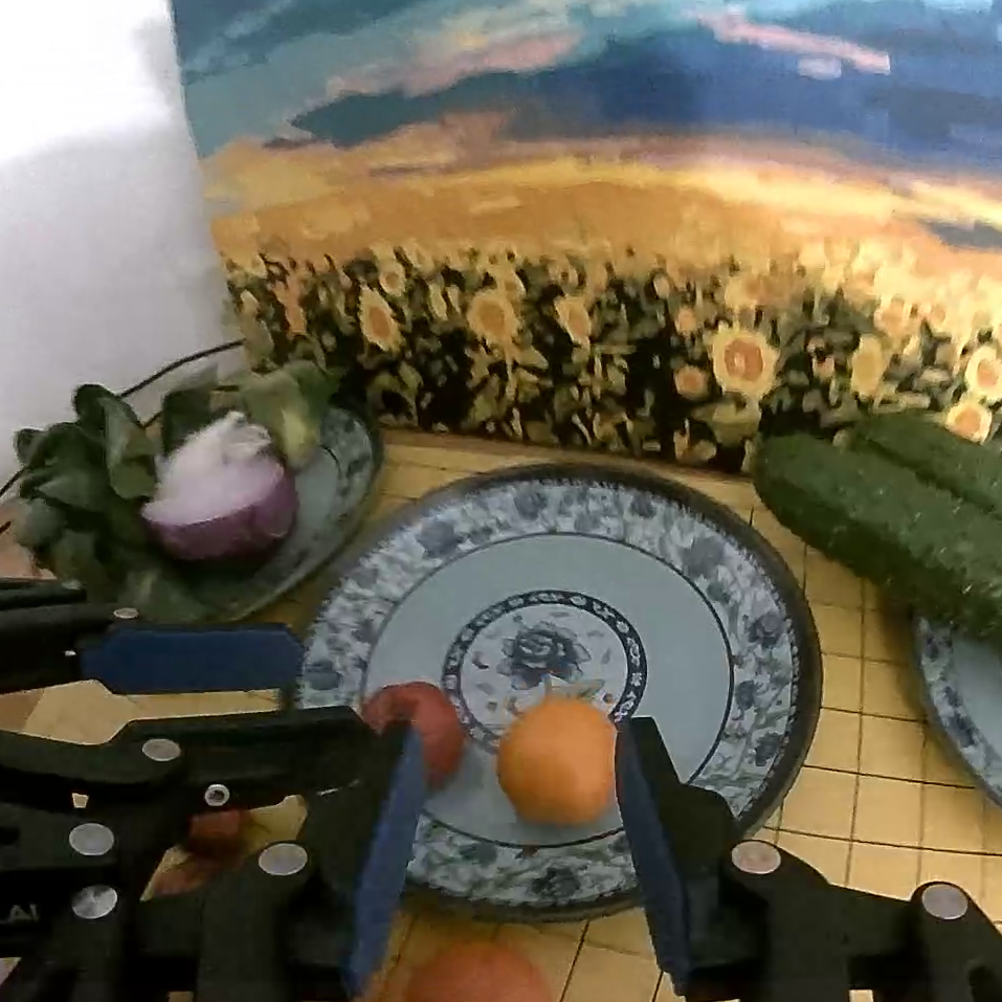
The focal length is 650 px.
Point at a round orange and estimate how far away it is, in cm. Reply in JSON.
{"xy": [557, 759], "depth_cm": 16.2}
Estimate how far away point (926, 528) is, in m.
0.173
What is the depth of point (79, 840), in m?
0.069
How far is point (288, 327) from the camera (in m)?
0.318
